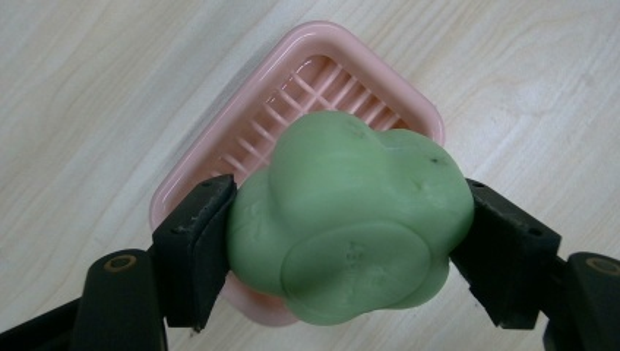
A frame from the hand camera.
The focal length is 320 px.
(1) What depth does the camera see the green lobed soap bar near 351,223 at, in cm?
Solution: Roughly 6.8 centimetres.
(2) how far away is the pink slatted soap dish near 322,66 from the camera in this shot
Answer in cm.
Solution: Maybe 14.8 centimetres.
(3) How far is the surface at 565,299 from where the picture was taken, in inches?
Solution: It's roughly 2.5 inches from the lens.
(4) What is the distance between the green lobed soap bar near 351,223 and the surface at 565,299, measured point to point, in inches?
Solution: Around 1.8 inches, point to point.
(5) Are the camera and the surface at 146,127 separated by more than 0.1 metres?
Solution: yep
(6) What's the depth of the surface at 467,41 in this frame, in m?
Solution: It's 0.166 metres away.
